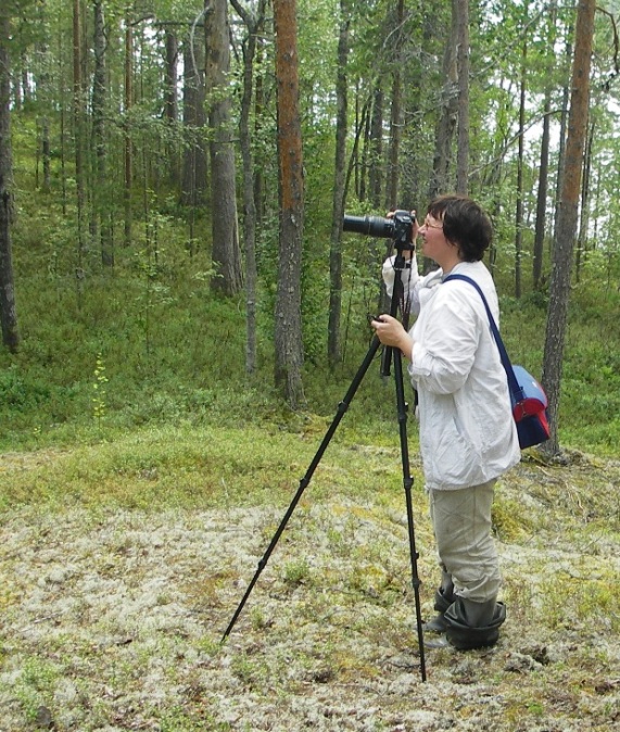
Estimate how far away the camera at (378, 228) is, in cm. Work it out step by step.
Edge pixels: (342, 229), (412, 229)
Actual size ≈ 36.6 cm
Size in the image = 412 - 342 = 70 px
Focal length ≈ 670 px
Distance = focal length * actual size / size in the image = 670 * 36.6 / 70 = 350.3 cm
